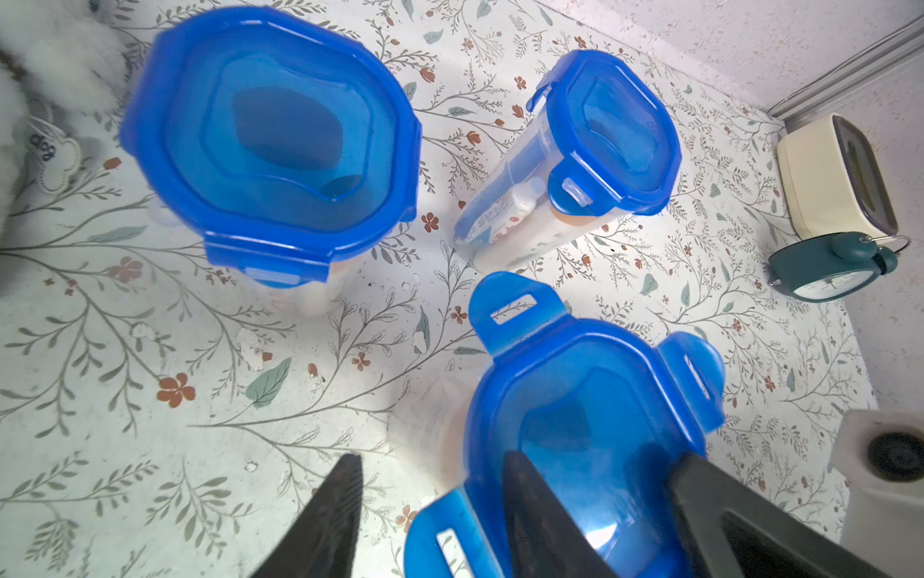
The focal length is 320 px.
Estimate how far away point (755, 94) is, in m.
0.597
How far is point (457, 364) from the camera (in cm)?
25.4
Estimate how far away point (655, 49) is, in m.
0.510
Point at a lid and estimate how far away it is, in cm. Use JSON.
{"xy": [274, 183], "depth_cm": 10.3}
